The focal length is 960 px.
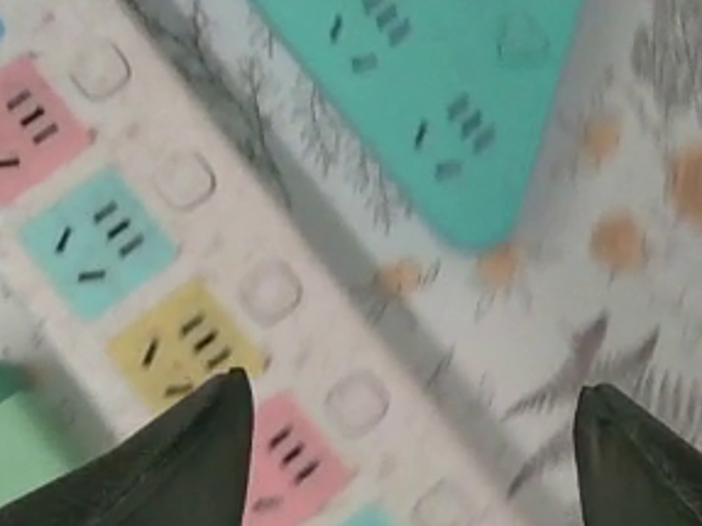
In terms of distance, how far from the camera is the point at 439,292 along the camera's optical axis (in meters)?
0.322

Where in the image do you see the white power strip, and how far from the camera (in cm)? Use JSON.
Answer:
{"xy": [160, 184], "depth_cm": 28.9}

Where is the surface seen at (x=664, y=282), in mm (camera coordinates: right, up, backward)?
(109, -7, -328)

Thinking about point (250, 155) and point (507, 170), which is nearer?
point (507, 170)

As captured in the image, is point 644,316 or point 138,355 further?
point 644,316

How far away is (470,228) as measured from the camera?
29.3 cm

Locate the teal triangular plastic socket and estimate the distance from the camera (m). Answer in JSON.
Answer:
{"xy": [441, 35], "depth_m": 0.295}

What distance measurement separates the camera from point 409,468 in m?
0.284

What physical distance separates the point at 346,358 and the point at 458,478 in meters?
0.049

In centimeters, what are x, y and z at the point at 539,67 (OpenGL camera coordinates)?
(5.8, 6.0, -29.2)

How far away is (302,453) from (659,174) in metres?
0.158

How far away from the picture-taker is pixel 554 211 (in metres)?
0.328

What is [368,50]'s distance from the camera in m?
0.297

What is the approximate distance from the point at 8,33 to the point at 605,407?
23.0 centimetres

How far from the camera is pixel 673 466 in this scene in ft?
0.338

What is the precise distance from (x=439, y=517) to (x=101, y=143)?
14.9 centimetres

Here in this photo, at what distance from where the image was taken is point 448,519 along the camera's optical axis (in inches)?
11.13

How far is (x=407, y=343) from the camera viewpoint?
1.048ft

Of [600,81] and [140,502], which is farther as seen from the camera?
[600,81]
